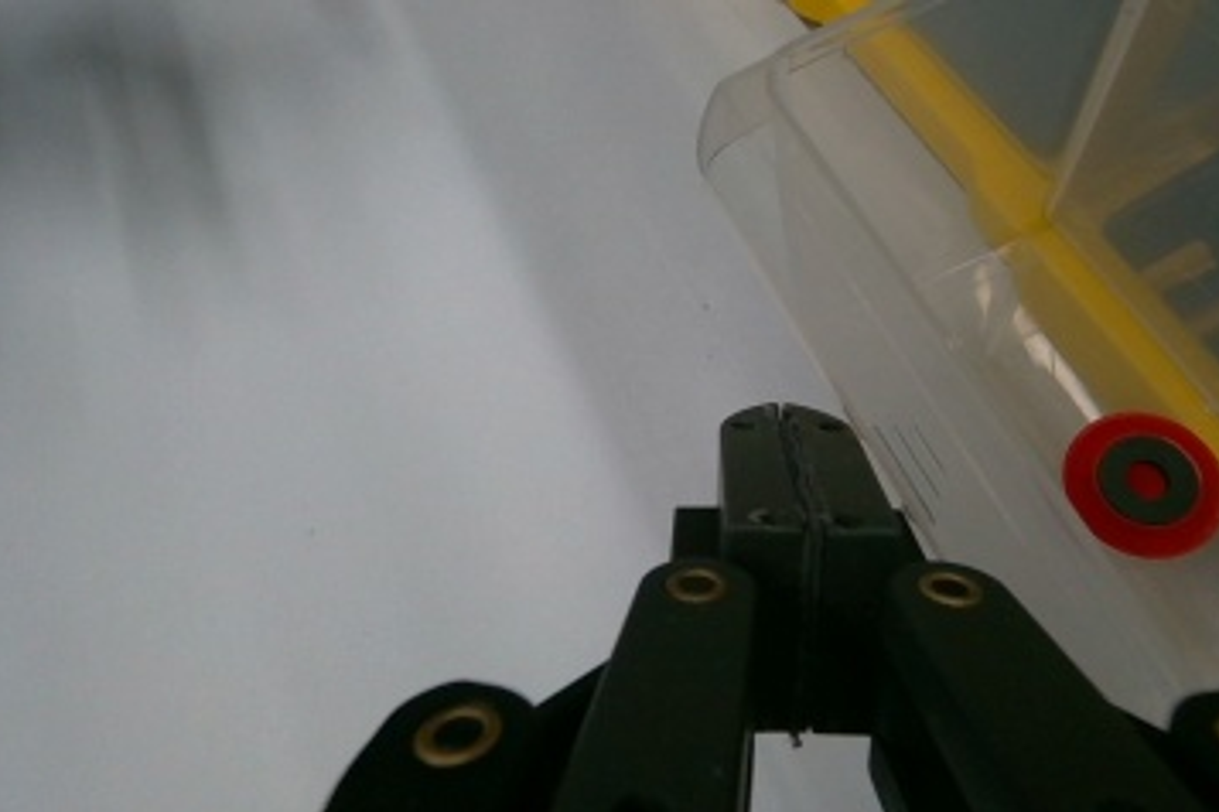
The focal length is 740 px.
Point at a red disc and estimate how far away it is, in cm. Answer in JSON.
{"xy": [1114, 486], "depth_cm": 16.1}
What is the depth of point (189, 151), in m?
0.271
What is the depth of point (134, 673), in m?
0.198
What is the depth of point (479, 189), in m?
0.241
